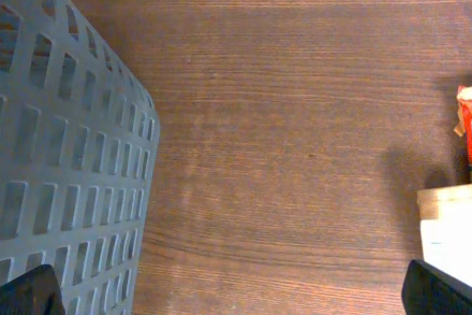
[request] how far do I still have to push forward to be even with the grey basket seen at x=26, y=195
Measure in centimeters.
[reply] Approx. 7.5 cm
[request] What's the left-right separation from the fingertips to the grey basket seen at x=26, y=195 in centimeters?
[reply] 10.2 cm to the left
